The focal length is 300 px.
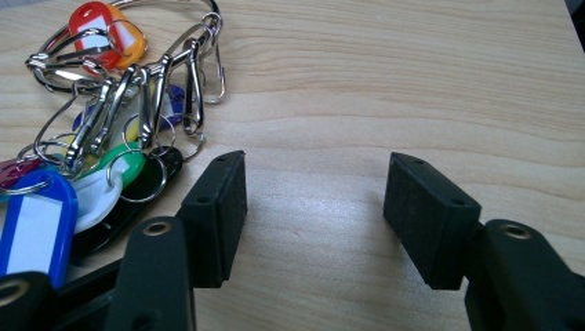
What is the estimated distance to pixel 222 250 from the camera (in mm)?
70

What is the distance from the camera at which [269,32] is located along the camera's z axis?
158 mm

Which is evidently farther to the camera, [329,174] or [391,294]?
[329,174]

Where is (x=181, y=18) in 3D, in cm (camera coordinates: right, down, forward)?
(-6.0, -8.0, 16.2)

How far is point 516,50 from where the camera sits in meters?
0.153

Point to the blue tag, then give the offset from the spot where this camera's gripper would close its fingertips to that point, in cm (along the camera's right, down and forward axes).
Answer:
[35,228], offset (-8.4, 1.2, -2.5)

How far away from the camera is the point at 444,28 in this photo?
161 millimetres

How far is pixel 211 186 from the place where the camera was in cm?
7.4

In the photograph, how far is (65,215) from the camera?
8.8 centimetres

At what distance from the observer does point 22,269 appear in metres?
0.085

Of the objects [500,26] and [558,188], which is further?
[500,26]

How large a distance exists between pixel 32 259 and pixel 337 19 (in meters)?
0.165

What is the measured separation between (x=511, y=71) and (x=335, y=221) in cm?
11.9

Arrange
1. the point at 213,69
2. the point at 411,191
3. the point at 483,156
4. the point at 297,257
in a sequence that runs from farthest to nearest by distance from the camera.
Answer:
1. the point at 213,69
2. the point at 483,156
3. the point at 297,257
4. the point at 411,191

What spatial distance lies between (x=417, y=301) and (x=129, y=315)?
8.6 centimetres

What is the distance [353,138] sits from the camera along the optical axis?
0.411 feet

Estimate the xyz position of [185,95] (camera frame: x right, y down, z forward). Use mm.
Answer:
(-43, -28, 121)

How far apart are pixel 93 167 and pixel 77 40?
3.28 inches
